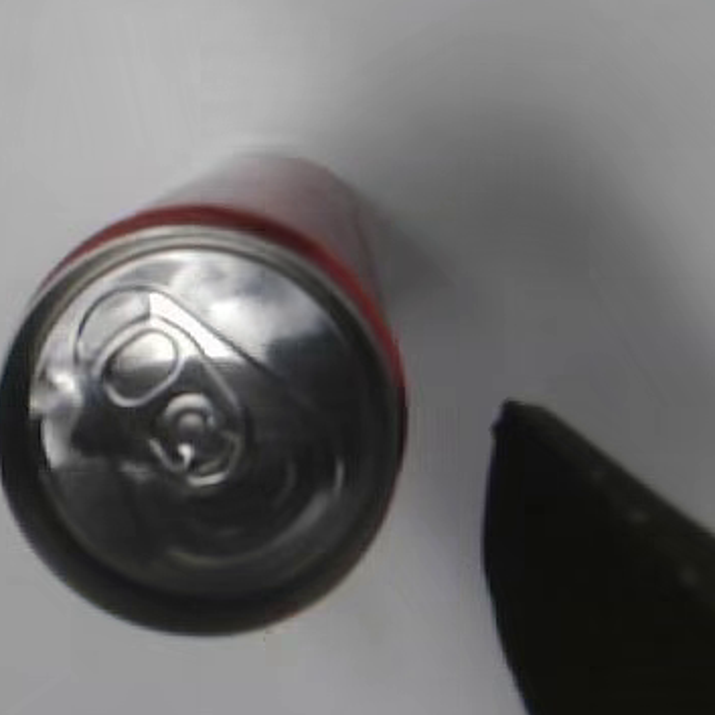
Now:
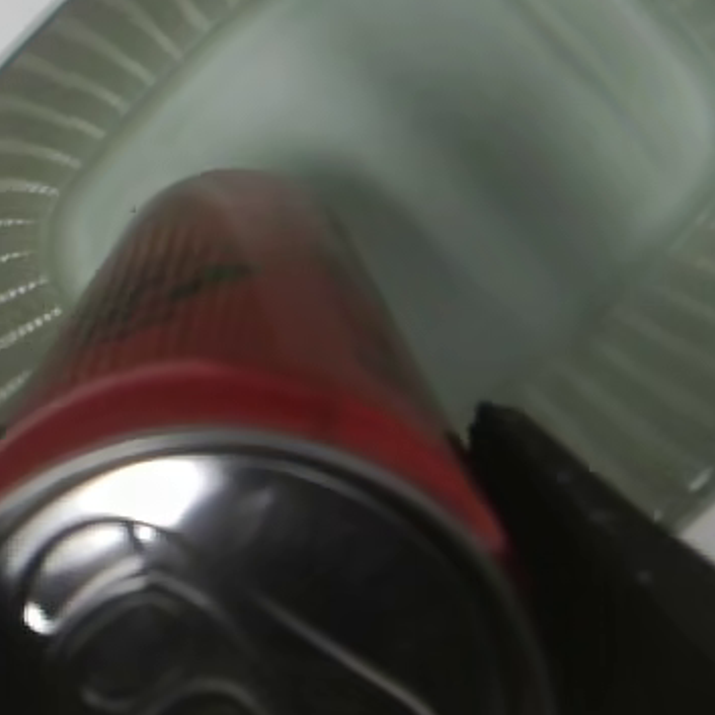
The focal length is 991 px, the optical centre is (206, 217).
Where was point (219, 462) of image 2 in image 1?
moved
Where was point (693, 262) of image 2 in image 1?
out of view
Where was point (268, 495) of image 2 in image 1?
moved
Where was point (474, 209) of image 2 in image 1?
out of view
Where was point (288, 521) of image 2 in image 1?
moved
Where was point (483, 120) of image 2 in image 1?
out of view
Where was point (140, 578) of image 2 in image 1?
moved
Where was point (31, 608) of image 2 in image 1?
moved
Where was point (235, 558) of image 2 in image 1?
moved
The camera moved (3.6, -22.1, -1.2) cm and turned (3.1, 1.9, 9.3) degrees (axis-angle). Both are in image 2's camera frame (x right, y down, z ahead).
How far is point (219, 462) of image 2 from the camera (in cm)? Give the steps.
Same point in image 1: it moved, so can't triangulate
Estimated depth ≈ 8.1 cm
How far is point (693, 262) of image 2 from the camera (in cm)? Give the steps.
Same point in image 1: out of view, so can't triangulate
Estimated depth ≈ 25.7 cm
